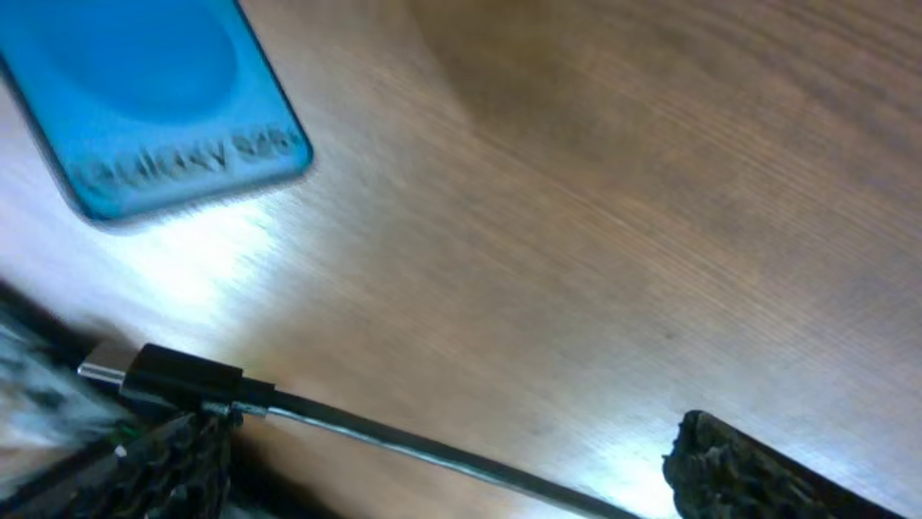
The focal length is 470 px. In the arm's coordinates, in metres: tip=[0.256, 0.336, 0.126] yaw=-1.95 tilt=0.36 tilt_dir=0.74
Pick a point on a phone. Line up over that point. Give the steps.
Phone: at (141, 80)
Going straight down, the gripper lands at: (549, 261)
Offset right in the picture ≈ -0.115 m
Offset up in the picture ≈ 0.073 m
Picture right, in the arm's axes = (cos(yaw), sin(yaw)) = (cos(-1.95), sin(-1.95)) = (-0.370, -0.929)
Picture up, in the arm's axes = (-sin(yaw), cos(yaw)) = (0.929, -0.370)
Move = offset right × picture right + offset up × picture up = -0.115 × (-0.370, -0.929) + 0.073 × (0.929, -0.370) = (0.110, 0.080) m
New position = tip + move = (0.256, 0.336) + (0.110, 0.080) = (0.366, 0.416) m
Distance to move = √(0.110² + 0.080²) = 0.136 m
Already lined up (within 0.02 m)? 0.136 ≥ 0.02, so no
